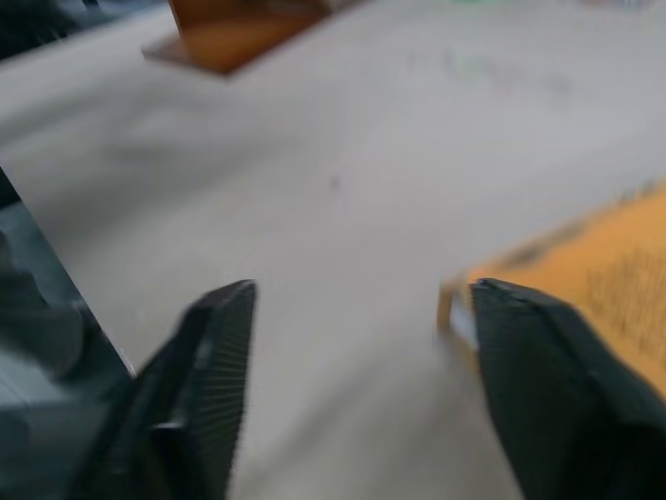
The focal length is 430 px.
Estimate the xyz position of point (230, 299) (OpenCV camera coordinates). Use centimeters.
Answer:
(-2.1, 1.0, 8.4)

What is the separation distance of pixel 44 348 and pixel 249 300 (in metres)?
1.092

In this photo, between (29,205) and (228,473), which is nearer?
(228,473)

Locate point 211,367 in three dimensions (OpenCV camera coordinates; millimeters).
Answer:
(-20, 19, 67)

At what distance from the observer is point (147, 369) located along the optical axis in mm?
64

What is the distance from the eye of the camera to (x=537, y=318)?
0.076 metres

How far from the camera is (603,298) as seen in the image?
0.486 feet

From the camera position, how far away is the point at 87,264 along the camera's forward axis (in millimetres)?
277

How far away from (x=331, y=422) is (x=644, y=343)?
0.346 feet

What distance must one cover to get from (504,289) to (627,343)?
0.077m

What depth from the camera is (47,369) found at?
0.966 metres

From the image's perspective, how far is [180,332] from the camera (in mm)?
73

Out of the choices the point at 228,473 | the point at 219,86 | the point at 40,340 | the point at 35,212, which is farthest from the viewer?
the point at 40,340

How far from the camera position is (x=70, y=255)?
0.286 metres

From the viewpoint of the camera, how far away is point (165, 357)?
6.6 cm

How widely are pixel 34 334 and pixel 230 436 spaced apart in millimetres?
1086

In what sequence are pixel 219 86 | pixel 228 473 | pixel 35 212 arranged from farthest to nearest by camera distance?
1. pixel 219 86
2. pixel 35 212
3. pixel 228 473

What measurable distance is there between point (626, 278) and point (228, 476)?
151mm

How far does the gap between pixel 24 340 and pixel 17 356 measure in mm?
45

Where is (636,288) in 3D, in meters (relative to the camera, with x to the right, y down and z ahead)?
(0.108, 0.014, 0.150)

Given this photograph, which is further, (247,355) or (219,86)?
(219,86)

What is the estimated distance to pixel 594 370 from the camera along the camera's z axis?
6.3 centimetres
